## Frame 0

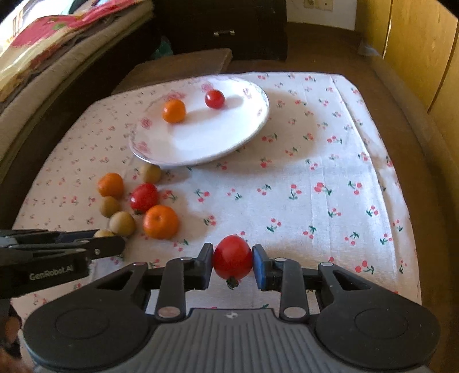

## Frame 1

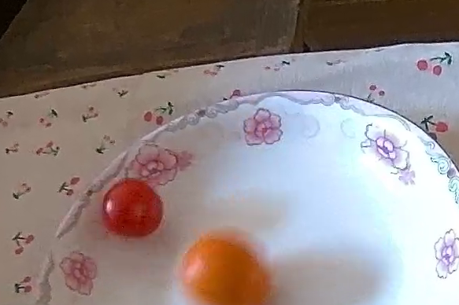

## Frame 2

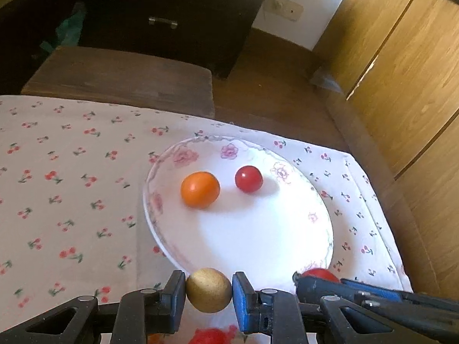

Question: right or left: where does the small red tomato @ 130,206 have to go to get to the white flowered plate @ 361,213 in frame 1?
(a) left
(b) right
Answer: b

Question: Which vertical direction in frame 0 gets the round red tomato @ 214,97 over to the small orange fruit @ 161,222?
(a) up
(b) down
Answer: b

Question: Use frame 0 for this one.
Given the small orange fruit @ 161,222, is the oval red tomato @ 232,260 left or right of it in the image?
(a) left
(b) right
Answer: b

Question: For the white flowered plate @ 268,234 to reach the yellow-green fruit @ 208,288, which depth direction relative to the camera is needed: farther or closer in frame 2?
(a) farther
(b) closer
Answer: b

